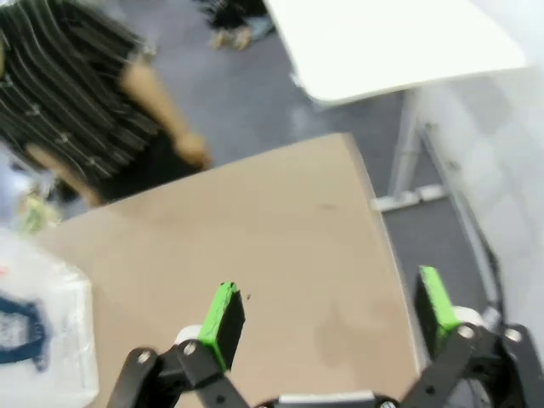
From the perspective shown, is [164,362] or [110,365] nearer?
[164,362]

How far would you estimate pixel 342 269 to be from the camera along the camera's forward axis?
0.472 m

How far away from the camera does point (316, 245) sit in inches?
19.71

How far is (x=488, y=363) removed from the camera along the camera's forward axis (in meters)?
0.070

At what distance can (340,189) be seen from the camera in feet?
1.764

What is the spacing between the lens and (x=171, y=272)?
54.1cm

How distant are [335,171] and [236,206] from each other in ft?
0.636

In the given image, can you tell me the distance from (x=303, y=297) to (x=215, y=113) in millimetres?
1915

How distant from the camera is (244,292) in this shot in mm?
491

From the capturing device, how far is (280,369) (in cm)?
42.3

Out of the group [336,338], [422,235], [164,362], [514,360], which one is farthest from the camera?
[422,235]

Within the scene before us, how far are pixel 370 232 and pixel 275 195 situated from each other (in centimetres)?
18.1

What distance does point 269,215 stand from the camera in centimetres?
54.7

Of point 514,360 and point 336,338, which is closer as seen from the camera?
point 514,360

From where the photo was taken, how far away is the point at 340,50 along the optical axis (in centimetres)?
66.4

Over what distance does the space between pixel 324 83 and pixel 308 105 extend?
141.2 cm

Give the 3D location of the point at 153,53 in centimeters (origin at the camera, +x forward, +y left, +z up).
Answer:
(285.9, 121.6, 170.3)

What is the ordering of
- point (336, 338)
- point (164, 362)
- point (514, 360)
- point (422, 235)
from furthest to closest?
point (422, 235), point (336, 338), point (164, 362), point (514, 360)

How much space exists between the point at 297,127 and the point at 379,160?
54.9 centimetres

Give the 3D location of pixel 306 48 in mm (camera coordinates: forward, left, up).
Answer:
(694, -97, 412)

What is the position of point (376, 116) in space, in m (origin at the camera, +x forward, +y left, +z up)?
(1.814, -0.686, 0.610)

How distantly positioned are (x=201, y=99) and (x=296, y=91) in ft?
2.429

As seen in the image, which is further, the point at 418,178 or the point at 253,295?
the point at 418,178
